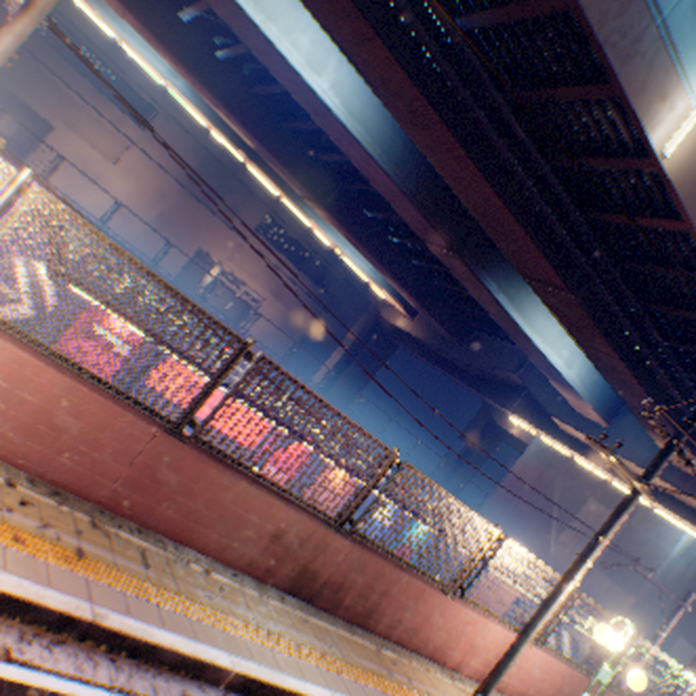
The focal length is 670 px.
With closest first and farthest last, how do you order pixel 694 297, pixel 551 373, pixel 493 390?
pixel 694 297, pixel 551 373, pixel 493 390

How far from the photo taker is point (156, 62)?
31841 millimetres

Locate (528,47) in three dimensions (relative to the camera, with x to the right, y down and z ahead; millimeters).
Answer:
(3424, -5525, 12438)

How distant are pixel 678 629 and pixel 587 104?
33.2m

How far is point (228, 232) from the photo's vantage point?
51650 mm

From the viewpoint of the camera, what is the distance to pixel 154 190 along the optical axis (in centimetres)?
4886

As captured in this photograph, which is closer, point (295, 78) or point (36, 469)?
point (36, 469)

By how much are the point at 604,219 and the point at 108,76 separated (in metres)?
40.5

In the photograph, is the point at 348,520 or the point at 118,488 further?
the point at 348,520

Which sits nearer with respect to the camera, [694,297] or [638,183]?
[638,183]

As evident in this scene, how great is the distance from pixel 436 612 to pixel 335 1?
10844mm

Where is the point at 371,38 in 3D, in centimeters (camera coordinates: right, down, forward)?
(55, -576, 1306)

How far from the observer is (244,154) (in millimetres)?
34483

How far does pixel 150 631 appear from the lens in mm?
5658

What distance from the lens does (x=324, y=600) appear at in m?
8.76

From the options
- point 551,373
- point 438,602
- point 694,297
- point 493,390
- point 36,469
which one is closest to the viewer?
point 36,469

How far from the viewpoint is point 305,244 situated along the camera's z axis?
5434cm

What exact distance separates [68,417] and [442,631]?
20.7 feet

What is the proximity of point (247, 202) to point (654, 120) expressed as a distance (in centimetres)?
4231

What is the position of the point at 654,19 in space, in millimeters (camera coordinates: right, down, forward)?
(5185, -5459, 10978)

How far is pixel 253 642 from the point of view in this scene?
671 centimetres

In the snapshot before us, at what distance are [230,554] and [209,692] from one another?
223cm

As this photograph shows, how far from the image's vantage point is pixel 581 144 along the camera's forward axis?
1397 centimetres
